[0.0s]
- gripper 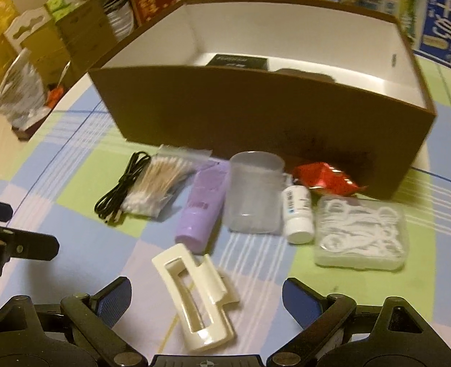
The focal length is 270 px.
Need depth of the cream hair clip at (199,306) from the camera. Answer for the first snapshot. Estimated at 7.6 in.
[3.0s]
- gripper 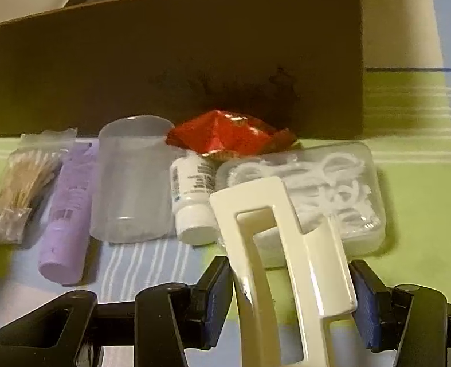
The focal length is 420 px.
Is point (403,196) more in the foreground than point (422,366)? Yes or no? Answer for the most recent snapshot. no
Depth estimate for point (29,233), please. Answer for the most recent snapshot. I'd say 11.0 in.
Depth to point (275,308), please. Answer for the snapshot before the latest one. 7.7 in, roughly.
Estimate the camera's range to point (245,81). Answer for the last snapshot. Roughly 8.8 in from the viewpoint.
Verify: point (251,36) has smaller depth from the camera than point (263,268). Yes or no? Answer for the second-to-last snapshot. no
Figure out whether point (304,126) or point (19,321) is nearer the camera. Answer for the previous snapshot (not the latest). The closer one is point (19,321).
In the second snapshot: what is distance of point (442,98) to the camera Around 9.6 in.
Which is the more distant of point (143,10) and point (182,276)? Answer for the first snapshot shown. The more distant is point (143,10).
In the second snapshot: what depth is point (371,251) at Roughly 8.2 in.
